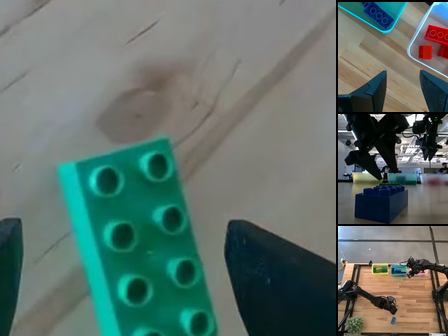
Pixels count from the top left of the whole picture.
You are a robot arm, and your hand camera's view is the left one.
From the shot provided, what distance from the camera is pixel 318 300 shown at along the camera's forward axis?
0.256ft

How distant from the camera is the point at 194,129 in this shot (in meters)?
0.164

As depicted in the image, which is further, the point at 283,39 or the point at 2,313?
the point at 283,39

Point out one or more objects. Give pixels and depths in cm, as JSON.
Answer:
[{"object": "green eight-stud block", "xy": [143, 255], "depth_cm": 13.0}]

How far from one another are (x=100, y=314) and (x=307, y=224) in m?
0.091

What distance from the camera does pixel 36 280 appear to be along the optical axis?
0.135 meters

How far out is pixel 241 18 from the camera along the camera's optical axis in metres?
0.176

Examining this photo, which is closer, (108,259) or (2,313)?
(2,313)

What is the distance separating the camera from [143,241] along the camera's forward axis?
13.0 cm

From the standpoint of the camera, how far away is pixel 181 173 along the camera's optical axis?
6.33 inches

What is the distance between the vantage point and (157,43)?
15.9 centimetres

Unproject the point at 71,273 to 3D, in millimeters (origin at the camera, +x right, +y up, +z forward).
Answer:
(-31, -34, 140)

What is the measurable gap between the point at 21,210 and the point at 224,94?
0.280 feet

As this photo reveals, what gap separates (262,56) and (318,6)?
0.038 meters

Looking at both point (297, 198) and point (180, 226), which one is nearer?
point (180, 226)

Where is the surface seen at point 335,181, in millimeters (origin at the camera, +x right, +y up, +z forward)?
(66, -6, 194)

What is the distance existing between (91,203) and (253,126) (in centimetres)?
7.8

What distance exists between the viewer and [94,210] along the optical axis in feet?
0.408
